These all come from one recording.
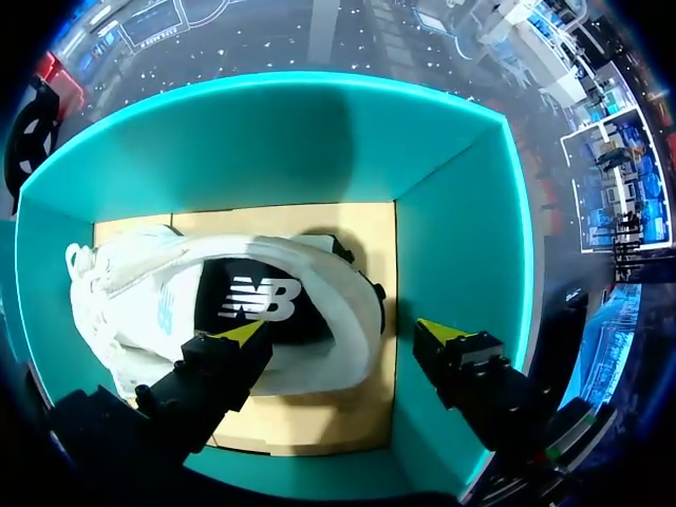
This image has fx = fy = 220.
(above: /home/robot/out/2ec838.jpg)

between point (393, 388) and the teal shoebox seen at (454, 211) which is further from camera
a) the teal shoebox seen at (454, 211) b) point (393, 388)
b

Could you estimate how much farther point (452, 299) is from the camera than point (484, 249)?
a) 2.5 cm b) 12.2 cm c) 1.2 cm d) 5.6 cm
a

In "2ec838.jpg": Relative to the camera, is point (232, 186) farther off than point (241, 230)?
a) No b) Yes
a

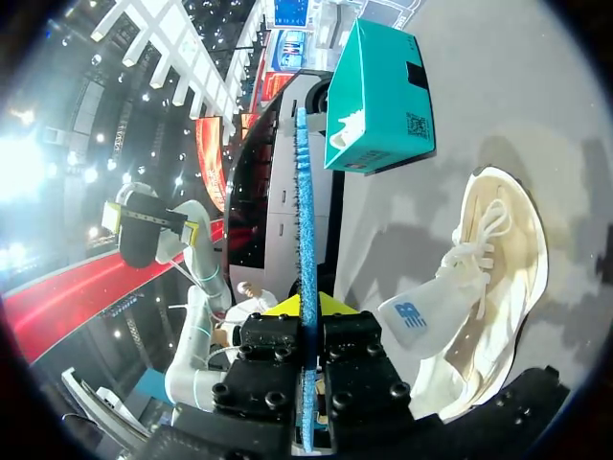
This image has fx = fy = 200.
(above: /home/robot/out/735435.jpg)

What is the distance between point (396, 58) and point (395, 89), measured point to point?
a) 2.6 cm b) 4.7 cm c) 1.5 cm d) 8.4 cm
d

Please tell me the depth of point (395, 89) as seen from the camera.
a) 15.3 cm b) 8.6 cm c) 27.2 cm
c

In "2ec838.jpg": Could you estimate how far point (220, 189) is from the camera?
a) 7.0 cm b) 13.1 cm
b

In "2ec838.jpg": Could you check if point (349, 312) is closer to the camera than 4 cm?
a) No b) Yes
a

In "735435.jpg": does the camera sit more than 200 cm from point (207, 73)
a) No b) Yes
b

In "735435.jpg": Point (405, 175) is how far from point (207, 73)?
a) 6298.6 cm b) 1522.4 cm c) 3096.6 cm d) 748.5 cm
d

